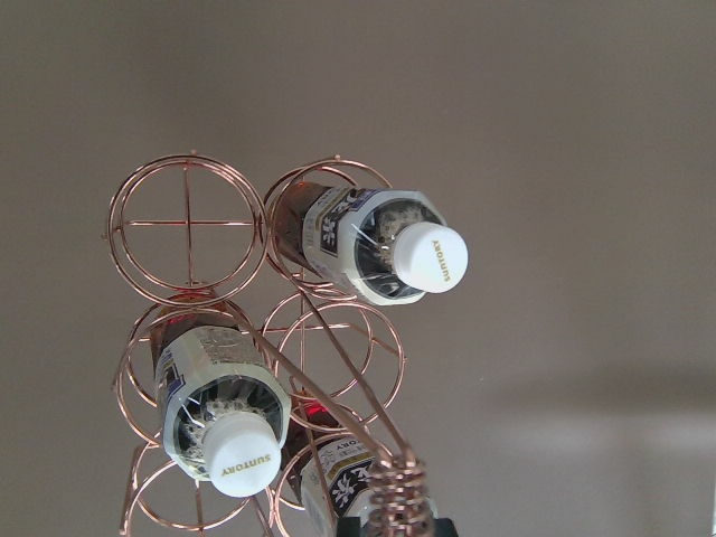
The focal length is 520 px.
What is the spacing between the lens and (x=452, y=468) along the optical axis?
57.9 cm

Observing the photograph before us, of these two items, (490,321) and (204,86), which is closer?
(204,86)

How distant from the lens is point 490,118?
1.832ft

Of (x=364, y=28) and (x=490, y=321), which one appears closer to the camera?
(x=364, y=28)

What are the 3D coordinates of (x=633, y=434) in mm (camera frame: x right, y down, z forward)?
(319, 189, 602)

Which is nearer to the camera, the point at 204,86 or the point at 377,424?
the point at 204,86

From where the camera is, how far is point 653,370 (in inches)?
23.64

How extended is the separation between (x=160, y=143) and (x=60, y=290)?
0.579 feet

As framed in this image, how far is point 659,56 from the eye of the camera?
22.71 inches

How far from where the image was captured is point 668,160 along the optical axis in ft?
1.922

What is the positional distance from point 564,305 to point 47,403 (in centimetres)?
55.4

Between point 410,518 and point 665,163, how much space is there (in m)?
0.577

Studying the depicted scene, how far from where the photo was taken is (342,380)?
0.558m

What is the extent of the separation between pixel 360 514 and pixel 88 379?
359 millimetres

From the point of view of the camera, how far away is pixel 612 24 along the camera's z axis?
22.37 inches

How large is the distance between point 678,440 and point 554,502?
0.166 meters

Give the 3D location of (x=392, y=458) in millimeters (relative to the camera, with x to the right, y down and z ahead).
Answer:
(10, 57, 160)

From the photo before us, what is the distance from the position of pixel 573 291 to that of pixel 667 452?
0.227m

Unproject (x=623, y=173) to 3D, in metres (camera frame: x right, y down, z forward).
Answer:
(0.296, -0.109, 0.580)

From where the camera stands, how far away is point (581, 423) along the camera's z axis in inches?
23.36

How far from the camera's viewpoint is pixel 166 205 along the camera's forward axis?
525 mm
